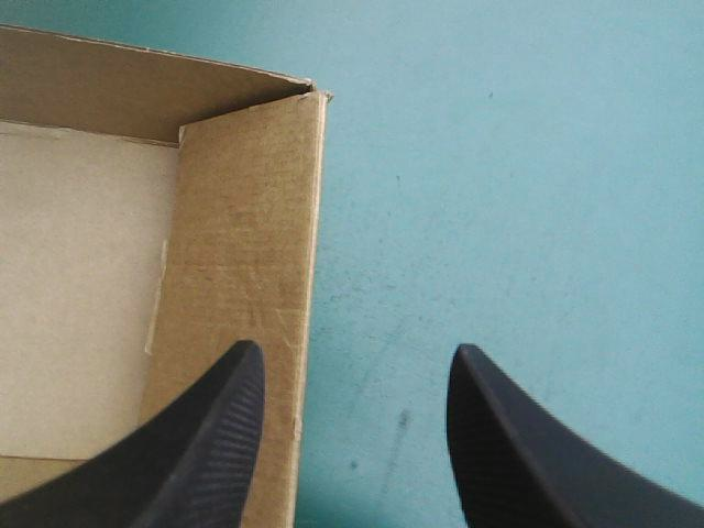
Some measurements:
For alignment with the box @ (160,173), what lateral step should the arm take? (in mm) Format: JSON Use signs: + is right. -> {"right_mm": -108}
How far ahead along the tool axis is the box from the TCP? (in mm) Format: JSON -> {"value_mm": 193}
